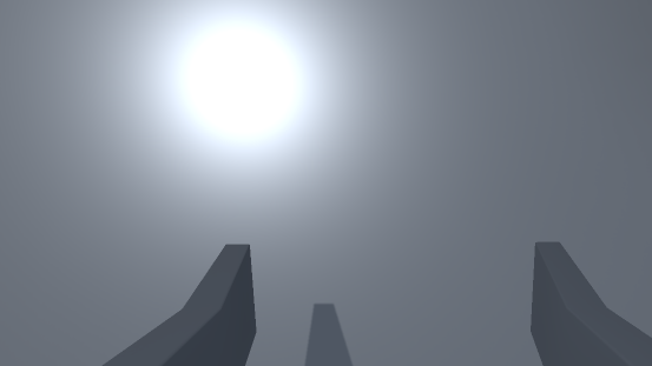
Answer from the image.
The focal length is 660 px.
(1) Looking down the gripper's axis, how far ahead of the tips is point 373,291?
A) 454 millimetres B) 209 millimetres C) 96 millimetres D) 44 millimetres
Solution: D
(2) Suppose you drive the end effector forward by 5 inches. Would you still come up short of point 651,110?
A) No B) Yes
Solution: A
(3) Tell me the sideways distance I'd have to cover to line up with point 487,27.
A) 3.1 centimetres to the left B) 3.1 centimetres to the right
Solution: B
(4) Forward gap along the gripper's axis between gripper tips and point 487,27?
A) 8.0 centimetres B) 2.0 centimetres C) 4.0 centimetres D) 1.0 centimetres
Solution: A
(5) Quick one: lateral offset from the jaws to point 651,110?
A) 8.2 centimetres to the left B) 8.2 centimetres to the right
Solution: B
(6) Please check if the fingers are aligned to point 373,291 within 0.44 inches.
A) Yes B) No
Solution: B
